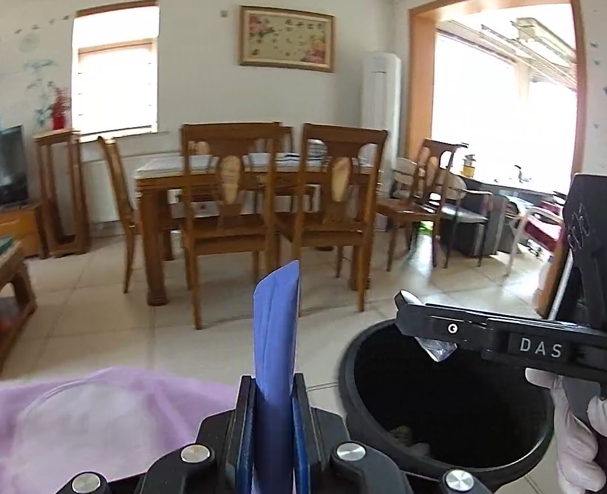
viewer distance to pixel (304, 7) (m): 3.1
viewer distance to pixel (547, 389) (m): 0.3
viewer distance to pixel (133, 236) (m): 2.0
